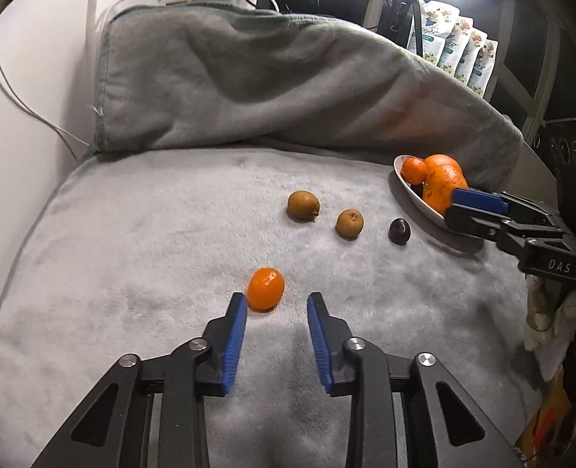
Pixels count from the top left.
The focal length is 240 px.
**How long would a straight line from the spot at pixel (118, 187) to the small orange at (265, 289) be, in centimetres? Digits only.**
19.6

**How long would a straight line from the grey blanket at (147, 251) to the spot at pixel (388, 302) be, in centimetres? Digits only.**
19.4

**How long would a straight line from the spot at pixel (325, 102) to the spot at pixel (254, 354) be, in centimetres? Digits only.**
28.3

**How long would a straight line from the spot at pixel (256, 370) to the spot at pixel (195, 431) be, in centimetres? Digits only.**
8.5

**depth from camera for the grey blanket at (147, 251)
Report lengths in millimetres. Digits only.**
161

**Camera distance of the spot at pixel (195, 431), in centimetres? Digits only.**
4.0

